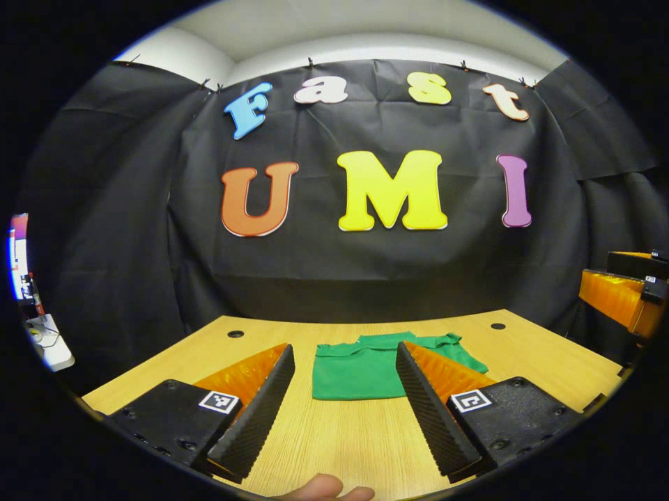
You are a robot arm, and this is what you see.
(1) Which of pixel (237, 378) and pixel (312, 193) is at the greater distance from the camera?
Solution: Pixel (312, 193)
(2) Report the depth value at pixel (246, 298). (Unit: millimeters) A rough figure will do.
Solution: 720 millimeters
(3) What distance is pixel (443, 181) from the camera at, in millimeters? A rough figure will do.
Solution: 611 millimeters
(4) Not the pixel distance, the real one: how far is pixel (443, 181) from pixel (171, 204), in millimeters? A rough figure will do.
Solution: 986 millimeters
